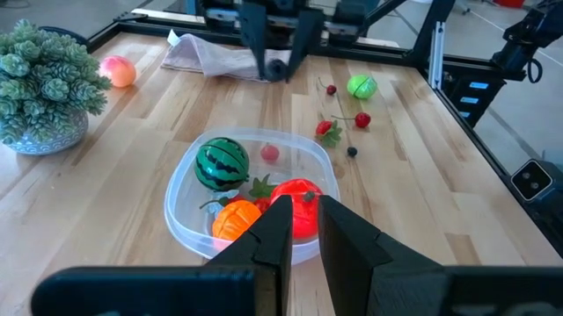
Q: Distance of the striped green watermelon ball at pixel <221, 161> from camera < 20 cm? (Y/N)
A: N
Q: Distance of the spot at pixel <156, 102> from camera < 36 cm? (Y/N)
A: N
Q: Distance of the spot at pixel <93, 34> from camera < 88 cm? (Y/N)
A: Y
